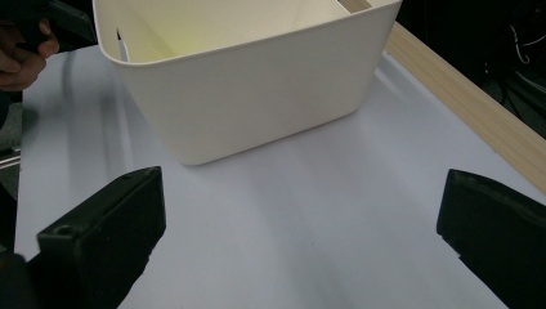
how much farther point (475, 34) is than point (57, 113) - 77.1 cm
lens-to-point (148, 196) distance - 7.9 cm
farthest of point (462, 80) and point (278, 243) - point (462, 80)
